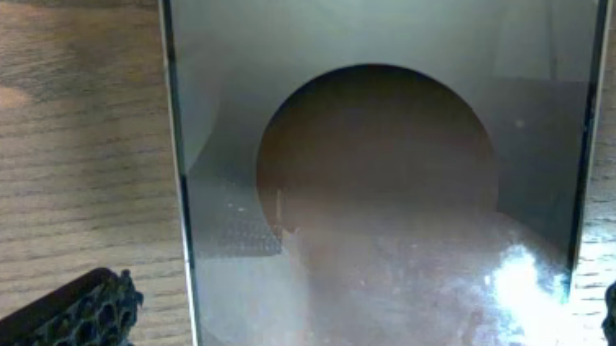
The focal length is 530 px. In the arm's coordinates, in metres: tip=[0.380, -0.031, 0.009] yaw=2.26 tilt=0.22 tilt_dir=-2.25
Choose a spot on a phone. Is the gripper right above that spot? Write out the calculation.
Phone: pixel (384, 17)
Spot straight below the gripper: (371, 251)
Error right in the image ≈ 0.002 m
Error up in the image ≈ 0.049 m
Image right, in the arm's axes = (cos(yaw), sin(yaw)) = (cos(2.26), sin(2.26)) = (-0.636, 0.772)
Image up, in the arm's axes = (-sin(yaw), cos(yaw)) = (-0.772, -0.636)
Move = error right * image right + error up * image up = 0.002 * (-0.636, 0.772) + 0.049 * (-0.772, -0.636) = (-0.039, -0.030) m
Goal = tip + move = (0.380, -0.031) + (-0.039, -0.030) = (0.341, -0.061) m
Length of the move = sqrt((-0.039)^2 + (-0.030)^2) = 0.049 m
Lined up (within 0.02 m)? 0.049 >= 0.02, so no
